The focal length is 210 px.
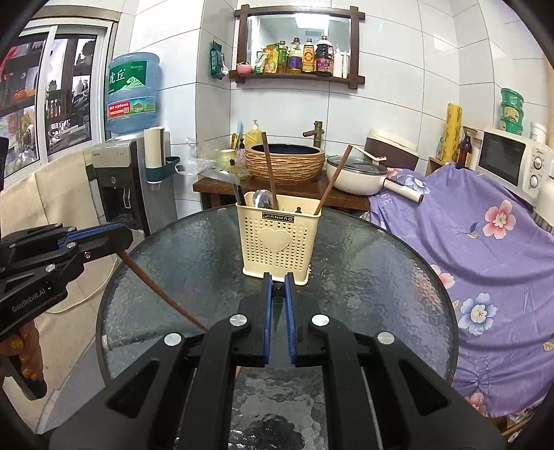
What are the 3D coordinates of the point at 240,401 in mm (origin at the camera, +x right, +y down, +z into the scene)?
(-47, 234, 205)

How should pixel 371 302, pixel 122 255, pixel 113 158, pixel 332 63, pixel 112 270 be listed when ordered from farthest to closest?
1. pixel 112 270
2. pixel 332 63
3. pixel 113 158
4. pixel 371 302
5. pixel 122 255

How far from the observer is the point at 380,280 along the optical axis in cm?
42.5

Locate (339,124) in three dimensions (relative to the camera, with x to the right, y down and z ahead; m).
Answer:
(0.374, -0.586, 1.119)

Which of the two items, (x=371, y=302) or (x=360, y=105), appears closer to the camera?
(x=371, y=302)

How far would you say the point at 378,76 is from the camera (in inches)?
36.36

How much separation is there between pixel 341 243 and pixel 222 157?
73.4 centimetres

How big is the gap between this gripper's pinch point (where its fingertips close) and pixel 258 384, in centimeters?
21.3

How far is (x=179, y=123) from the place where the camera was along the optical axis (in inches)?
34.56

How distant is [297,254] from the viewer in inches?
15.04

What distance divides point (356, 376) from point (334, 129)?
128.8cm

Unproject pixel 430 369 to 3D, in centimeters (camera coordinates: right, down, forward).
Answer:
(5.3, 5.0, 4.5)

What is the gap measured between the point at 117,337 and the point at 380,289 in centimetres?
52.4

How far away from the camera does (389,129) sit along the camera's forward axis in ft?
3.490

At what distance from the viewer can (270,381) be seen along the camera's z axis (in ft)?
0.776

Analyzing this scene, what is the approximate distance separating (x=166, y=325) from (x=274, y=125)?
1.194 metres

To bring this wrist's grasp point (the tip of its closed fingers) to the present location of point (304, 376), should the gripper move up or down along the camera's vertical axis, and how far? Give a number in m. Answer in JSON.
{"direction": "down", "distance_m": 0.180}

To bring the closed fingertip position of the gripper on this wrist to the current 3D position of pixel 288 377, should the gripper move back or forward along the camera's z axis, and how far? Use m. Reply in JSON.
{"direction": "forward", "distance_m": 0.114}

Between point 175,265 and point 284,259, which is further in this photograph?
point 175,265

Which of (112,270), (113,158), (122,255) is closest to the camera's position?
(122,255)

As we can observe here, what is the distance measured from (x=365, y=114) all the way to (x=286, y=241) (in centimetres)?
108.8

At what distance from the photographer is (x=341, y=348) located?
0.208 feet

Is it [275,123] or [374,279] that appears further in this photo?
[275,123]

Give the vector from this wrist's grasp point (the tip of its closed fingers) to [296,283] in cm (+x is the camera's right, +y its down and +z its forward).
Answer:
(4.0, 8.3, 28.4)

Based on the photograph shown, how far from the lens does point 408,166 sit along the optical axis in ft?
3.031

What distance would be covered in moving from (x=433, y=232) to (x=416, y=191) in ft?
0.587

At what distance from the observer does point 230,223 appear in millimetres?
633
